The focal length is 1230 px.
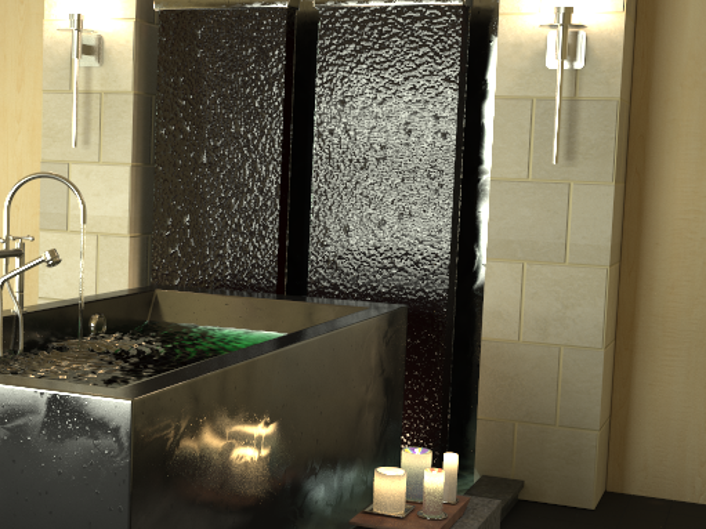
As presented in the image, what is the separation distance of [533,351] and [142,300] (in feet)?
4.94

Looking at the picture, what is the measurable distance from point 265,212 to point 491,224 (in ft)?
3.09

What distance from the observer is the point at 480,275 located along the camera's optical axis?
5095 mm

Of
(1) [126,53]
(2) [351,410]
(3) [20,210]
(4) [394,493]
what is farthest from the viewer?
(3) [20,210]

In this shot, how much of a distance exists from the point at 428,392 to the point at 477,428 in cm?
24

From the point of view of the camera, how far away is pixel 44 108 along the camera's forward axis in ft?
17.6

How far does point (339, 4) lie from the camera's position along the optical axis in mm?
4903

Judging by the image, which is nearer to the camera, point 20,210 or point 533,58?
point 533,58

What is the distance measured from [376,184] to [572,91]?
2.74ft

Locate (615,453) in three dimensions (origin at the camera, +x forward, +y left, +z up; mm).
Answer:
(4993, -1042, -755)

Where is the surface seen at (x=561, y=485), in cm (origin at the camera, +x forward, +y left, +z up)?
(474, -79, -84)

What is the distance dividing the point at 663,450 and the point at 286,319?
1602mm

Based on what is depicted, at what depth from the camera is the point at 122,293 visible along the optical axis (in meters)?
4.56

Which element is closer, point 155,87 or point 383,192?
point 383,192

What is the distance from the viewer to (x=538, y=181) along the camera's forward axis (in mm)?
4693

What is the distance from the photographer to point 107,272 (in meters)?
5.31

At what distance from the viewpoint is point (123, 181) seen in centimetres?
525

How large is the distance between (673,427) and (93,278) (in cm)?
250

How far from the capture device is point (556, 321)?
4704 mm

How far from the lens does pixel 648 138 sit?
16.0 feet

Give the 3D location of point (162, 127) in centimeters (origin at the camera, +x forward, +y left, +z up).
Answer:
(519, 81, 59)

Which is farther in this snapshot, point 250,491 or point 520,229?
point 520,229

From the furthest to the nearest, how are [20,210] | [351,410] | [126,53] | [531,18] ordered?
[20,210] → [126,53] → [531,18] → [351,410]
